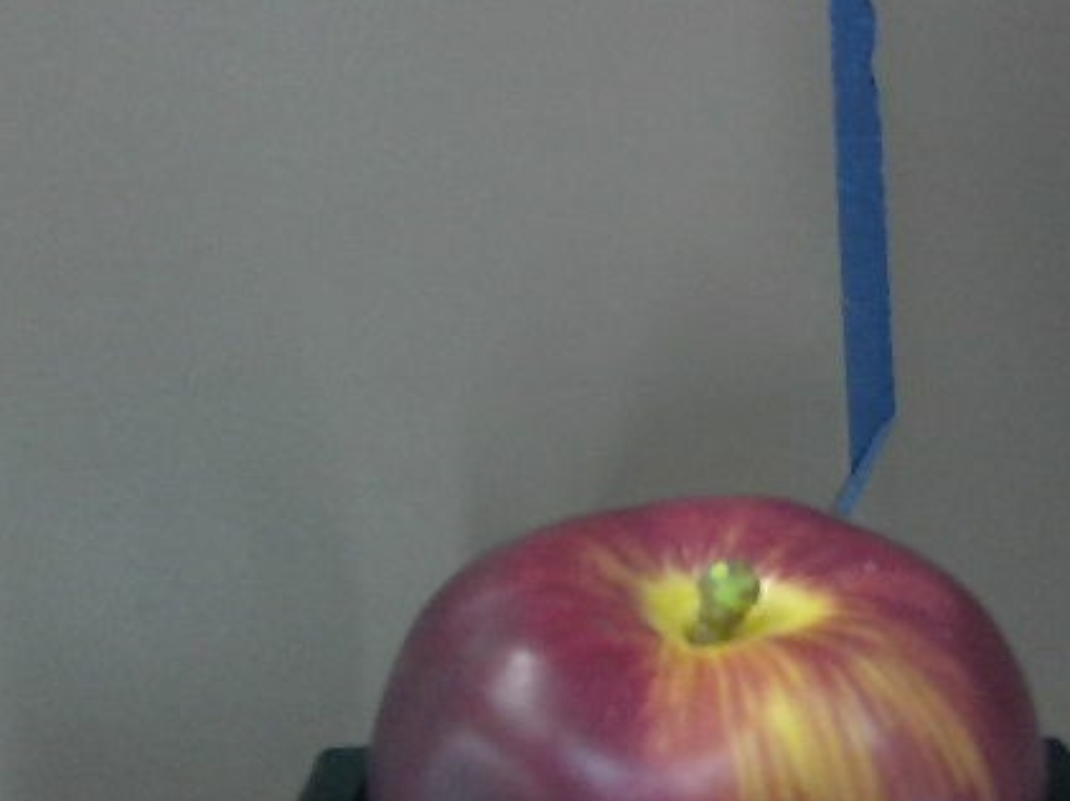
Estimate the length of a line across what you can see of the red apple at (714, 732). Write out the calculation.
Real size ≈ 8.5 cm
Opposite edges: (374, 732), (1038, 732)
Apparent size = 1038 - 374 = 664 px
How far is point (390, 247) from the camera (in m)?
0.233
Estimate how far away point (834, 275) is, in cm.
24.0
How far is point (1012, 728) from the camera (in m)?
0.150
